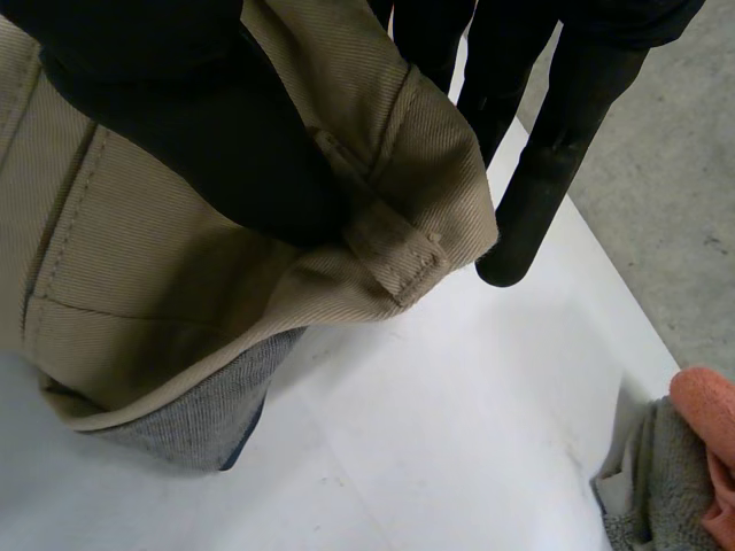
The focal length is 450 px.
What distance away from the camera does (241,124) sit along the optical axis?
2.81 inches

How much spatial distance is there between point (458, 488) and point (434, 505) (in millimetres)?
20

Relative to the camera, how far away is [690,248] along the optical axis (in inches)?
21.54

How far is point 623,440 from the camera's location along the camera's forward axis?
350 millimetres

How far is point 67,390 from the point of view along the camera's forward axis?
0.395ft

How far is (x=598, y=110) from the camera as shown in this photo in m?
0.12

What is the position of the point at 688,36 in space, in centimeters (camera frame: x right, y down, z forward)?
(35.5, -25.8, 49.0)

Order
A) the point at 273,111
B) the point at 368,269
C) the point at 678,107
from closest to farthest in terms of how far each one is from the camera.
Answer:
1. the point at 273,111
2. the point at 368,269
3. the point at 678,107

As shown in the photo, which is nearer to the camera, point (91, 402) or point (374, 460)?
point (91, 402)

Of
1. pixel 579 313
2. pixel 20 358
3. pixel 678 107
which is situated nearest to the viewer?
pixel 20 358

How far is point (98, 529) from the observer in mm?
114

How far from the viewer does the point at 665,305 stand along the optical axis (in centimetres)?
58.0

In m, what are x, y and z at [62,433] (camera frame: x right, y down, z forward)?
(-0.079, 0.043, 0.118)

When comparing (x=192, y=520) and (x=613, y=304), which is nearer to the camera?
(x=192, y=520)

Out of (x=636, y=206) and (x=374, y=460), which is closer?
(x=374, y=460)

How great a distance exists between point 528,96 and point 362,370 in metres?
0.53

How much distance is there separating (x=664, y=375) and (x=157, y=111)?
607 millimetres

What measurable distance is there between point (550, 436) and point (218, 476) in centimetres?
21.9

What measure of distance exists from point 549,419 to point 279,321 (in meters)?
0.25

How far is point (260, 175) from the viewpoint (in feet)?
0.26

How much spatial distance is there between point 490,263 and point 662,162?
526mm

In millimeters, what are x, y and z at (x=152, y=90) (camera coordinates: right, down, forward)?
(-30, -26, 63)

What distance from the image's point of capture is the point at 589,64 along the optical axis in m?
0.11
